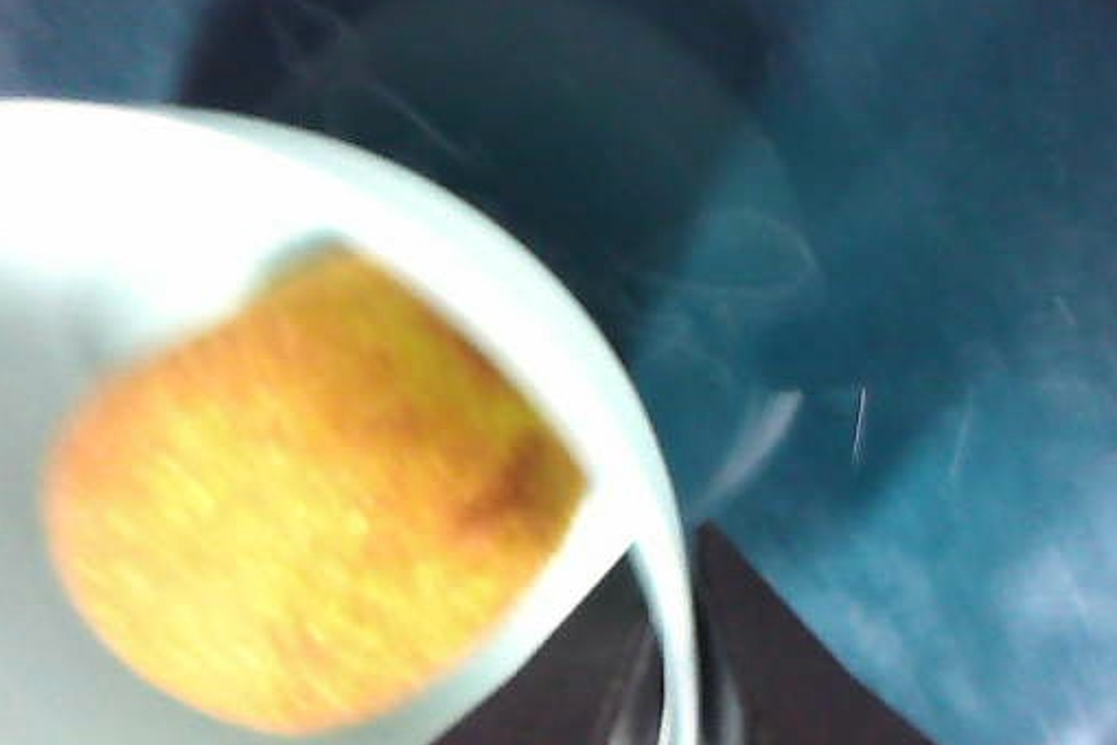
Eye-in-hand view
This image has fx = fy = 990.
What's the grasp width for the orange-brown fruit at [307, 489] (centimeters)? roughly 5.9cm
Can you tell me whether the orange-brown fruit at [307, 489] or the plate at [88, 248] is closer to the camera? Looks like the orange-brown fruit.
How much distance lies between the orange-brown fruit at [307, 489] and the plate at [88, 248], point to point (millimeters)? Just about 50mm.
